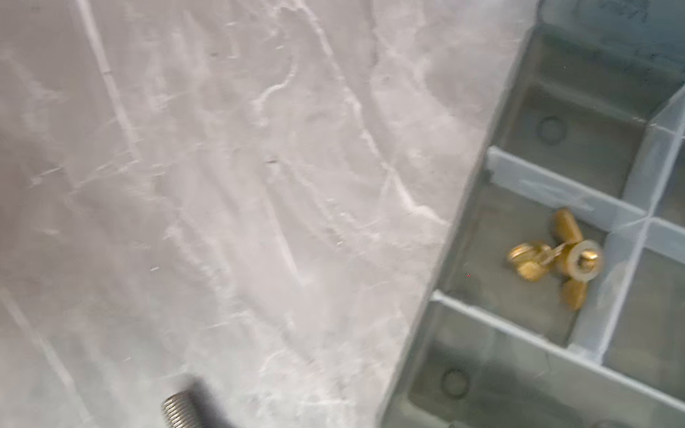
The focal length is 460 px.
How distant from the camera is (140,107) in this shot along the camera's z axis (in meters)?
0.32

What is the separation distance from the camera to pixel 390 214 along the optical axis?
26.3cm

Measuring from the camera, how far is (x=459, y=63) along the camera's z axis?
265 millimetres

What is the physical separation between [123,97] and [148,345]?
5.82 inches

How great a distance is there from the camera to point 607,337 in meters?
0.17

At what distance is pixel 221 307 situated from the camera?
0.932 feet

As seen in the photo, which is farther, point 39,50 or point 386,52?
point 39,50

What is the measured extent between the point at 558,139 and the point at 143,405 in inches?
10.98

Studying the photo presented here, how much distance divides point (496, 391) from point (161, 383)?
0.19 meters

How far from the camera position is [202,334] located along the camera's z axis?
0.28m

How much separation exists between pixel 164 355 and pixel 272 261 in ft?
0.27

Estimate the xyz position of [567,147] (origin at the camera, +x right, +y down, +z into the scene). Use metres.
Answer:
(0.125, -0.035, 0.239)

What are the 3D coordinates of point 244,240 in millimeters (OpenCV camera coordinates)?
(-55, 15, 286)

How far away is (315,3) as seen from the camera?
297 millimetres

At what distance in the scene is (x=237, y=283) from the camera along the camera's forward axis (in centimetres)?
28.4

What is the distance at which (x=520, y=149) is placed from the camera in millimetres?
246

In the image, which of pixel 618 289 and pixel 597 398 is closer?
pixel 618 289

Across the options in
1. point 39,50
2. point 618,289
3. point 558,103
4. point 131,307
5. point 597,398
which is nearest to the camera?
point 618,289

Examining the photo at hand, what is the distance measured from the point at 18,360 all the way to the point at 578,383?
331 millimetres

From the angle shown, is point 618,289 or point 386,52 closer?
point 618,289

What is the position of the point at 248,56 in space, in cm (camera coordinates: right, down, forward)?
(-5.5, -9.1, 30.4)

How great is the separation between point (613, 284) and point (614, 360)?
0.191ft

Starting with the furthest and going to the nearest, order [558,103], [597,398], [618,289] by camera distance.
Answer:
1. [558,103]
2. [597,398]
3. [618,289]
